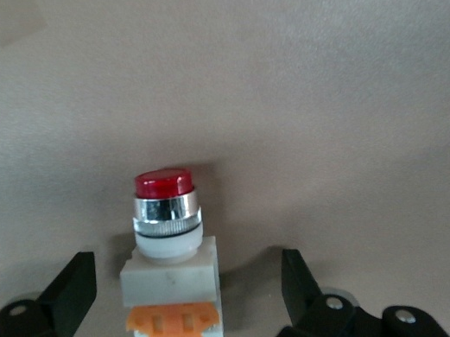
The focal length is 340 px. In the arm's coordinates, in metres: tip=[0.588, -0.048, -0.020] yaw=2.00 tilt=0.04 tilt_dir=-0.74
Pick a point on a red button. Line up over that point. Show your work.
Red button: at (167, 255)
Going straight down, the gripper lands at: (189, 259)
Gap right in the picture ≈ -0.006 m
Gap up in the picture ≈ 0.016 m
Picture right, in the arm's axes = (cos(yaw), sin(yaw)) = (cos(2.00), sin(2.00)) = (-0.416, 0.909)
Picture up, in the arm's axes = (-sin(yaw), cos(yaw)) = (-0.909, -0.416)
Move = gap right × picture right + gap up × picture up = -0.006 × (-0.416, 0.909) + 0.016 × (-0.909, -0.416) = (-0.012, -0.012) m
Goal = tip + move = (0.588, -0.048) + (-0.012, -0.012) = (0.576, -0.060) m
Distance to move = √((-0.012)² + (-0.012)²) = 0.017 m
Already lined up (within 0.02 m)? 0.017 < 0.02, so yes
